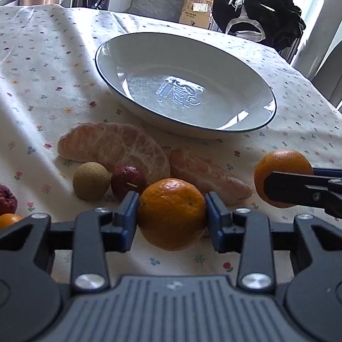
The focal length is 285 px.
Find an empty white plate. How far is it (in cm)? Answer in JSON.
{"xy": [138, 56], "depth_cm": 34.9}
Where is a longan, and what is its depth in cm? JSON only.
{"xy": [92, 181], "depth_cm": 18.8}
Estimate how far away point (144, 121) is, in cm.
27.8
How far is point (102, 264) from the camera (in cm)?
6.6
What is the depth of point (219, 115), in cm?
31.9
